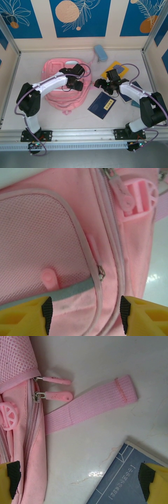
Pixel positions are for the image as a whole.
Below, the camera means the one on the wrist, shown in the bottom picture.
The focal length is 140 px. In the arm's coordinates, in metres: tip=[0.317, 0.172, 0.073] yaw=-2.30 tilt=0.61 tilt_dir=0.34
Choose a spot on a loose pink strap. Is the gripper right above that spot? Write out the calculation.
Loose pink strap: at (90, 407)
Going straight down, the gripper lands at: (108, 443)
Error right in the picture ≈ -0.021 m
Error up in the picture ≈ 0.036 m
Picture right, in the arm's axes = (cos(yaw), sin(yaw)) = (cos(-2.30), sin(-2.30)) = (-0.666, -0.746)
Picture up, in the arm's axes = (-sin(yaw), cos(yaw)) = (0.746, -0.666)
Move = error right × picture right + error up × picture up = -0.021 × (-0.666, -0.746) + 0.036 × (0.746, -0.666) = (0.041, -0.008) m
Goal = tip + move = (0.317, 0.172) + (0.041, -0.008) = (0.358, 0.164) m
Distance to move = √(0.041² + (-0.008)²) = 0.042 m
Lined up (within 0.02 m)? 0.042 ≥ 0.02, so no
